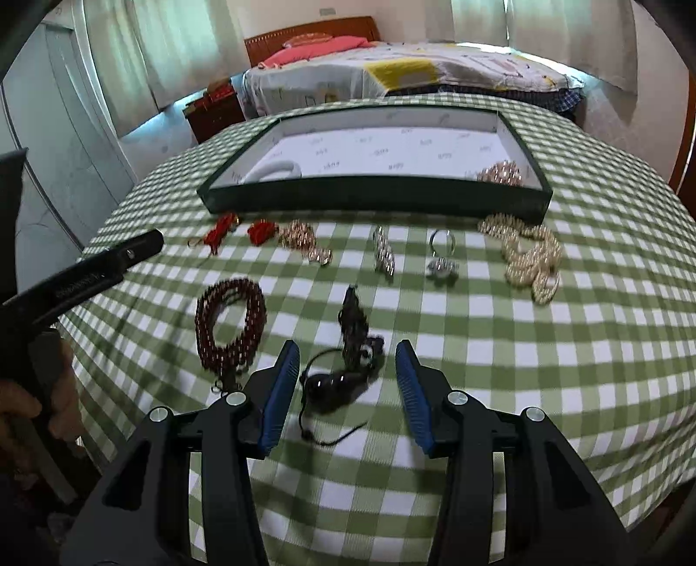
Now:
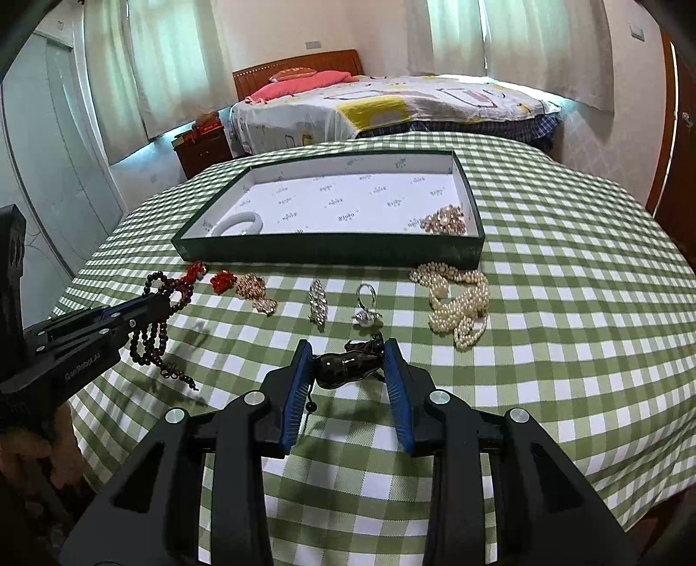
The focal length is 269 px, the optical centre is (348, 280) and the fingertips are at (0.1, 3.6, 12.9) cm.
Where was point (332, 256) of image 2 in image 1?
[392, 203]
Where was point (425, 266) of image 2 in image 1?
[493, 217]
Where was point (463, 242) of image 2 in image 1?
[531, 195]
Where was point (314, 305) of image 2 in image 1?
[381, 253]
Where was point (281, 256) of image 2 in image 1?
[331, 203]
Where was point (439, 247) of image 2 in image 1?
[509, 198]
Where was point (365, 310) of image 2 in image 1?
[440, 259]
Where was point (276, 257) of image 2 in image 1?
[324, 203]
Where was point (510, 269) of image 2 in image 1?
[570, 229]
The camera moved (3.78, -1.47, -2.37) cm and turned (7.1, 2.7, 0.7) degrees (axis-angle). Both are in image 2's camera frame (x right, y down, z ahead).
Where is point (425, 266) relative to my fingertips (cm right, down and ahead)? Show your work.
Match in image 1: (493, 217)
Lens distortion: too large to triangulate
Depth ≈ 21.2 cm
Right of the camera ≈ 6.2 cm
Down from the camera ≈ -1.2 cm
Offset = (right, down, depth) - fingertips = (6.2, -1.2, 21.2) - (0.1, 3.6, 12.9) = (6.1, -4.8, 8.3) cm
Between the fingers? no
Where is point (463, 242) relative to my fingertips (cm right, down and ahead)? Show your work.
Match in image 1: (531, 195)
Lens distortion: too large to triangulate
Depth ≈ 19.0 cm
Right of the camera ≈ 8.8 cm
Down from the camera ≈ -2.9 cm
Offset = (right, down, depth) - fingertips = (8.8, -2.9, 19.0) - (0.1, 3.6, 12.9) = (8.7, -6.5, 6.1) cm
Between the fingers? no
